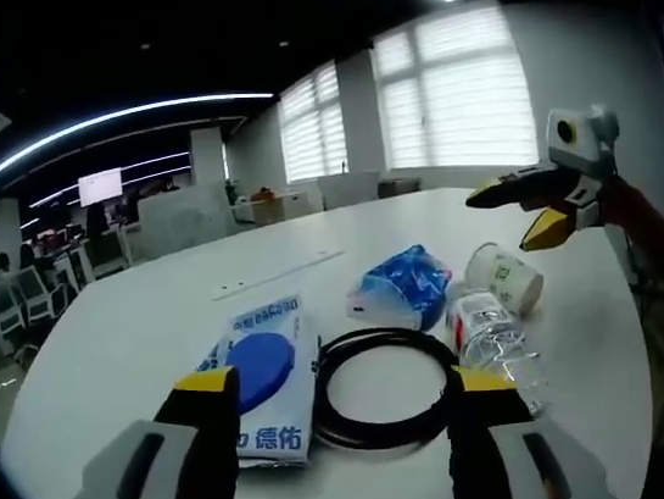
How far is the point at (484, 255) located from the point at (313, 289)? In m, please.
Best guess: 0.25 meters.
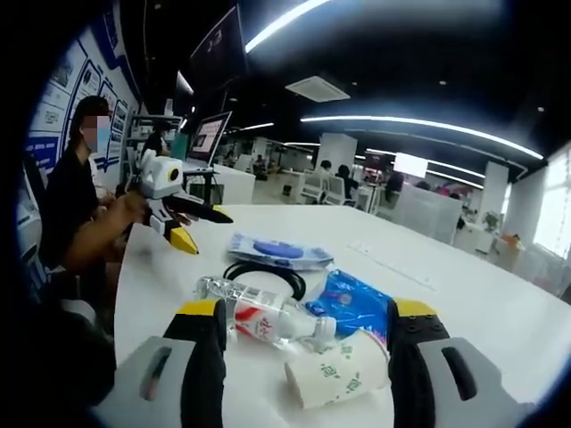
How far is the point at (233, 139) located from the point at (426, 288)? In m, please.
Best guess: 5.95 meters.
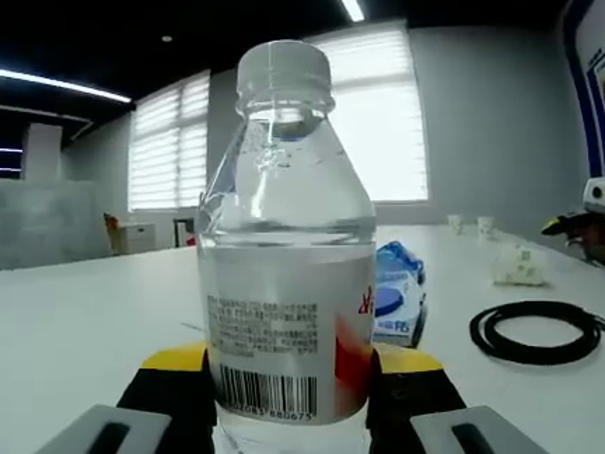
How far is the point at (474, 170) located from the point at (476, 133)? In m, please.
Best guess: 0.31 meters.
